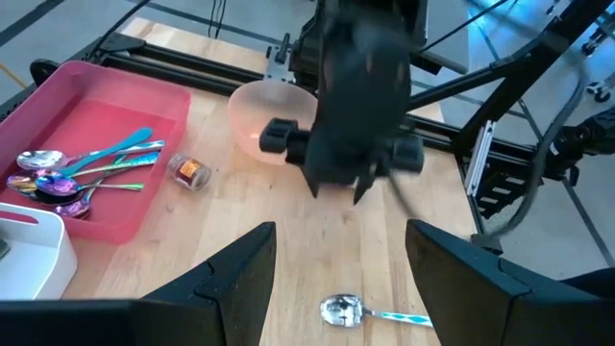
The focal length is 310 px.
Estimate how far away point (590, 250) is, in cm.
190.5
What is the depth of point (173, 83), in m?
0.590
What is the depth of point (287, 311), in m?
0.397
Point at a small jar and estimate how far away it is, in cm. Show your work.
Location: (190, 173)
Endpoints: (169, 162), (206, 181)
Size in pixels = √((206 − 169)² + (181 − 162)²) = 42 px
Actual size ≈ 5.7 cm
Distance = focal length × actual size ÷ size in pixels = 310 × 5.7 ÷ 42 = 42.1 cm
